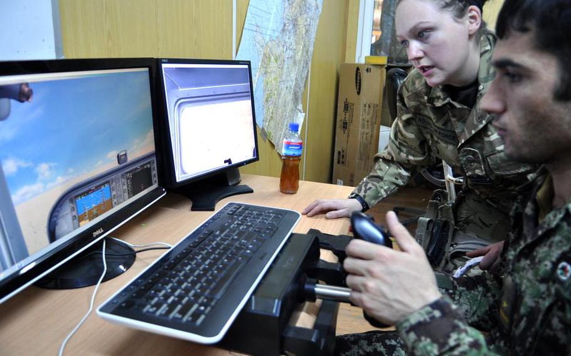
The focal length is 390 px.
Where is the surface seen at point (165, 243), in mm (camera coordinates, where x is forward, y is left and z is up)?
(890, 273, -149)

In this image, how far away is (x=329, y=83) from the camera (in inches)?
133

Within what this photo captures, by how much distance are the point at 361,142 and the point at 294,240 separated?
2.60 meters

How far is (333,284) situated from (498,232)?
884 mm

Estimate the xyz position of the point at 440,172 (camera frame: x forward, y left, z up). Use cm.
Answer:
(301, -119, 4)

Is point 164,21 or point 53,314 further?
point 164,21

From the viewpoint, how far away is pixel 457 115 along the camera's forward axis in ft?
4.36

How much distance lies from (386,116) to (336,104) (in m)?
0.48

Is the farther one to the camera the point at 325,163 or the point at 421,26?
the point at 325,163

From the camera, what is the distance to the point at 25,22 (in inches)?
32.2

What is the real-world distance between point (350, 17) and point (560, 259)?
348 centimetres

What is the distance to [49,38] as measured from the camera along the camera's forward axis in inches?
34.3

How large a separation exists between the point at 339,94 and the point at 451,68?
2433mm

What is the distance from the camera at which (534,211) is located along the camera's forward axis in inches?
30.1

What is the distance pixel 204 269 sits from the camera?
661 mm

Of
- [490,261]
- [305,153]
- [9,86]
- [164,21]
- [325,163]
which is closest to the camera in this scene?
[9,86]

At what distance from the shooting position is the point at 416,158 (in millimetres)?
1530

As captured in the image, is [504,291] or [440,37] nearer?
[504,291]

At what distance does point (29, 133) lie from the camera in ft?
1.98

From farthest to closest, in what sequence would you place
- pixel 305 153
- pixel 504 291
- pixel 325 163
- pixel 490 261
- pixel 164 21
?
pixel 325 163, pixel 305 153, pixel 164 21, pixel 490 261, pixel 504 291

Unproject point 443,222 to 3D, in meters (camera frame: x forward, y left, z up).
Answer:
(1.46, -0.59, -0.17)

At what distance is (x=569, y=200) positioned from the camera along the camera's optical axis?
639 millimetres

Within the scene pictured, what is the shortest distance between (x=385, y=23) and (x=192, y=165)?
10.5 ft
